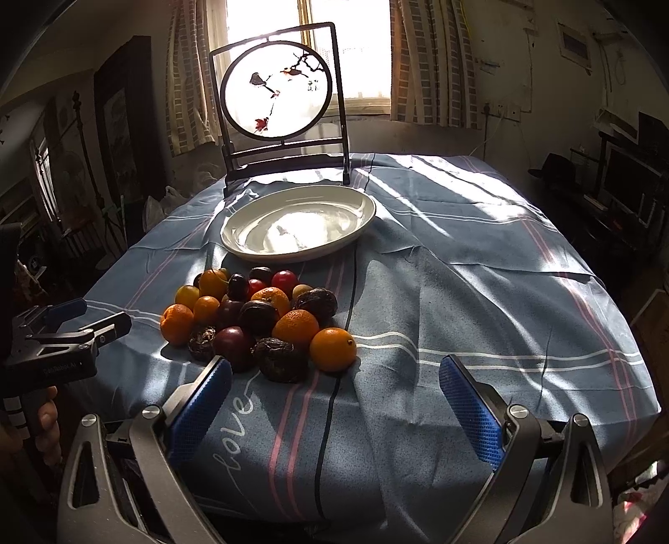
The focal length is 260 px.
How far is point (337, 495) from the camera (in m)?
0.127
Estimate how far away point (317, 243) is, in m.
0.377
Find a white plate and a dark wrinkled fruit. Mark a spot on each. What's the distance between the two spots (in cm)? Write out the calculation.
White plate: at (307, 221), depth ≈ 43.3 cm
Dark wrinkled fruit: at (284, 363), depth ≈ 19.3 cm
Gap across the image ≈ 17.0 cm
Depth gap = 43.3 - 19.3 = 24.0 cm
Total distance = √(gap across the image² + depth gap²) = √(17.0² + 24.0²) = 29.4 cm
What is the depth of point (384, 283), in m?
0.276
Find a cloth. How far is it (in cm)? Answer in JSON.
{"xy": [551, 318], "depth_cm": 21.5}
